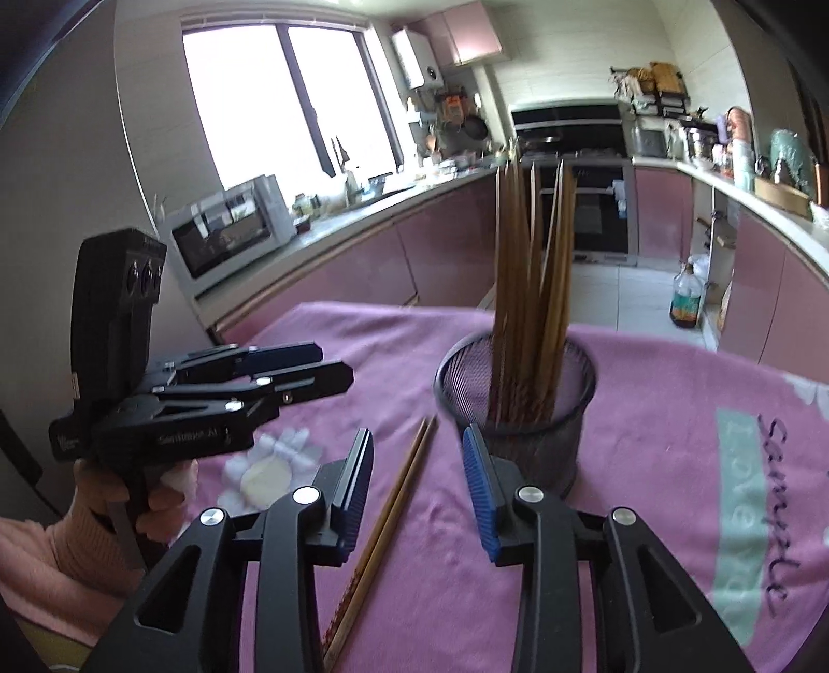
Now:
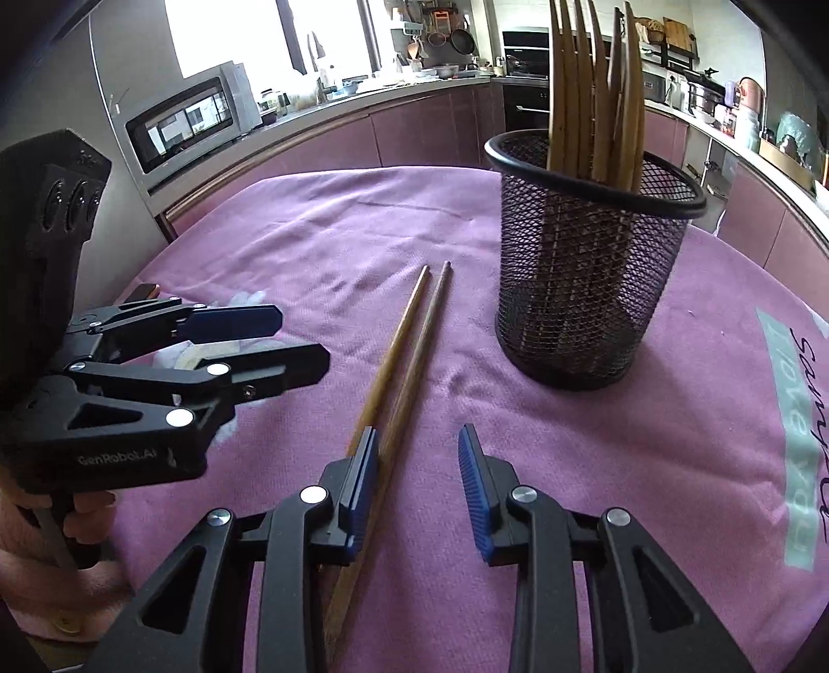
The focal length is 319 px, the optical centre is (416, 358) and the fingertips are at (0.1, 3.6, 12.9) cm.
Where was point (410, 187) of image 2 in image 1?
[418, 334]
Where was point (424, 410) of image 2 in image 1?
[411, 529]
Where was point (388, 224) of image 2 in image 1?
[401, 374]
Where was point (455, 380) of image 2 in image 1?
[434, 511]
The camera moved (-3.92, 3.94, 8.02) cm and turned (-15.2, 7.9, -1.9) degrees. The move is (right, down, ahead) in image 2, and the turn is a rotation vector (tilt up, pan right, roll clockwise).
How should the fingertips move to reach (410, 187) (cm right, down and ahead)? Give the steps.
Match in image 1: (418, 334)
Lens distortion: too large to triangulate
Depth by eye: about 28.6 cm
Right of the camera: about -0.6 cm
Down from the camera: about -17.1 cm
From the fingertips = (right, down, depth) - fingertips = (-0.6, -17.1, 28.6) - (0.1, 3.6, 12.9) = (-0.7, -20.7, 15.7) cm
Between the fingers? no
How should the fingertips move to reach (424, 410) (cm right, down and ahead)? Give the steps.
Match in image 1: (411, 529)
Lens distortion: noticeable, but triangulation still works here
Without the rotation = (411, 529) rotated by (15.2, -7.9, 1.9) degrees = (365, 432)
Parallax in x = 365 - 424 = -59 px
Pixels from centre = 365 - 416 = -51 px
Depth = (focal length * move right - pixels from centre * move ahead) / parallax = (319 * (-3.92) - (-51) * 8.02) / (-59) = (-1250.48 - (-409.02)) / (-59) = -841.46 / (-59) = 14.3 cm
Right of the camera = (x - centre x) * depth / focal length = (424 - 416) * 14.3 / 319 = 0.4 cm
Down from the camera = (y - centre y) * depth / focal length = (410 - 358) * 14.3 / 319 = 2.3 cm
From the fingertips = (right, down, depth) - fingertips = (0.4, 2.3, 14.3) - (0.1, 3.6, 12.9) = (0.3, -1.3, 1.4) cm
Between the fingers? no
